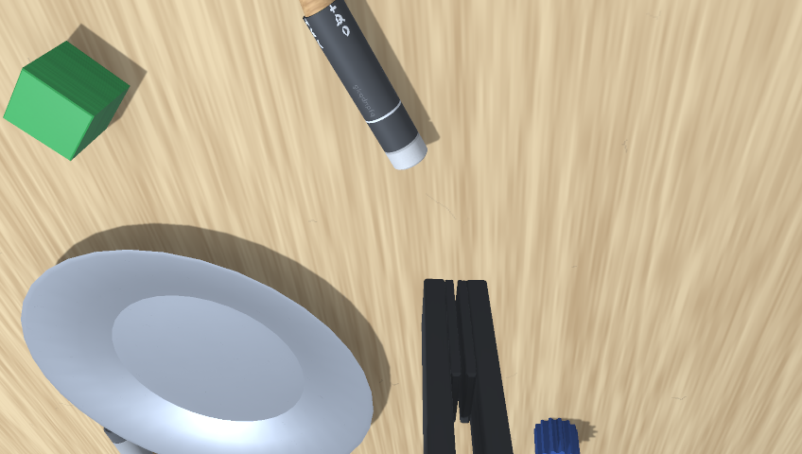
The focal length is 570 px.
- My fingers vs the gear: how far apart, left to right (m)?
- 0.080 m right.
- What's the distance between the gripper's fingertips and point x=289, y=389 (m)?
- 0.273 m.
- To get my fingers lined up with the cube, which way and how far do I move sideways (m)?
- 0.139 m left.
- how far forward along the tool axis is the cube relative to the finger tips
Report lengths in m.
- 0.119 m.
